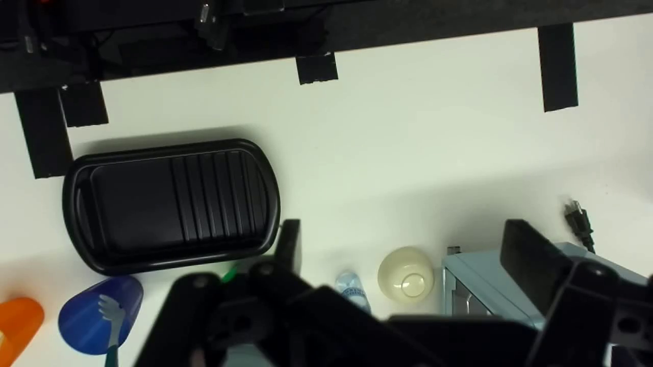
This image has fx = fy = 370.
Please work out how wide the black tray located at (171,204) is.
Best guess: 15.3 cm.
